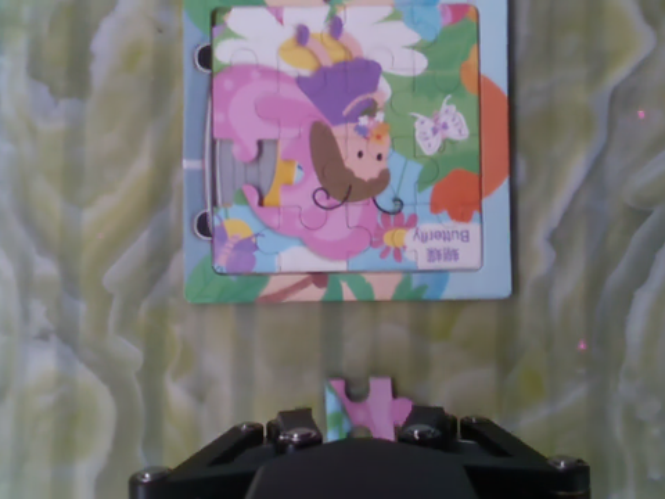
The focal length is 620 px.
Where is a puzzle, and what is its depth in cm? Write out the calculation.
Pixel: (341, 189)
Endpoints: (186, 150), (486, 150)
Span in the image = 486 - 186 = 300 px
Physical span ≈ 13.6 cm
Distance = focal length × physical span / span in the image = 620 × 13.6 / 300 = 28.1 cm
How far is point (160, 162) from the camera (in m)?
0.288
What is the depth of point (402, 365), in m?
0.282
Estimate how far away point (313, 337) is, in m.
0.283
